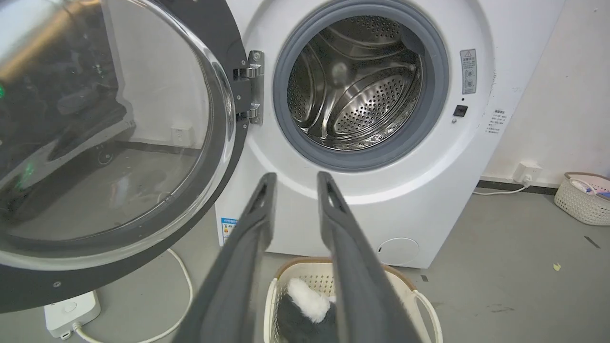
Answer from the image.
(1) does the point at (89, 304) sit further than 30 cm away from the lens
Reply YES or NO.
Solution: YES.
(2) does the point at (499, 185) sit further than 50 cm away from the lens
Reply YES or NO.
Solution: YES.
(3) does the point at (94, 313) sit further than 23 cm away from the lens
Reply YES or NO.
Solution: YES.
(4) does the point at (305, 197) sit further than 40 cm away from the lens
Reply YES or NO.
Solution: YES.
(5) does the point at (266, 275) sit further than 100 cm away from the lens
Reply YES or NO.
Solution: NO.
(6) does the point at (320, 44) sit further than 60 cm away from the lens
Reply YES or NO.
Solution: YES.
